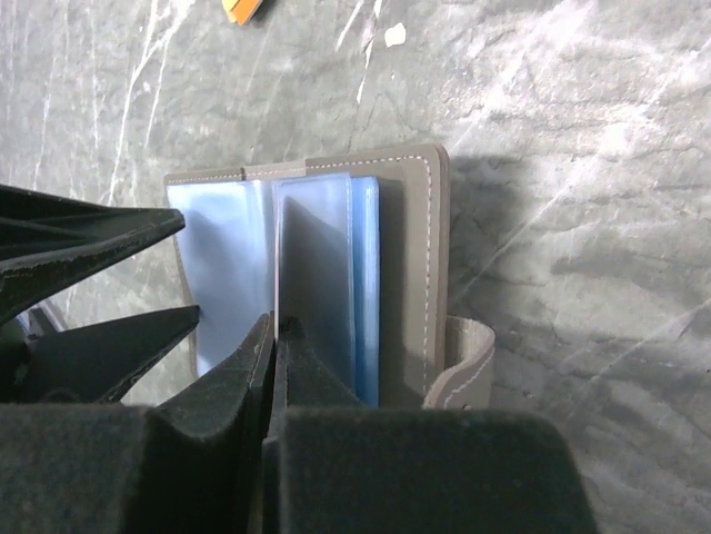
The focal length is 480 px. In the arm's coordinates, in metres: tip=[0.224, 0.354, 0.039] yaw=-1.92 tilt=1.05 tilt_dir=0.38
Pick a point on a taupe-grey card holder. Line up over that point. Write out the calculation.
Taupe-grey card holder: pixel (436, 350)
Where the gripper would land: (342, 310)
Gap right in the image ≈ 0.048 m
Gap up in the image ≈ 0.002 m
Image right, in the arm's axes = (cos(yaw), sin(yaw)) = (cos(-1.92), sin(-1.92)) = (-0.342, -0.940)
Image up, in the arm's axes = (-sin(yaw), cos(yaw)) = (0.940, -0.342)
Move = gap right × image right + gap up × image up = 0.048 × (-0.342, -0.940) + 0.002 × (0.940, -0.342) = (-0.015, -0.046) m
New position = tip + move = (0.224, 0.354) + (-0.015, -0.046) = (0.209, 0.308) m
Distance to move = √((-0.015)² + (-0.046)²) = 0.048 m
Lined up to begin with (within 0.02 m)? 0.048 ≥ 0.02, so no
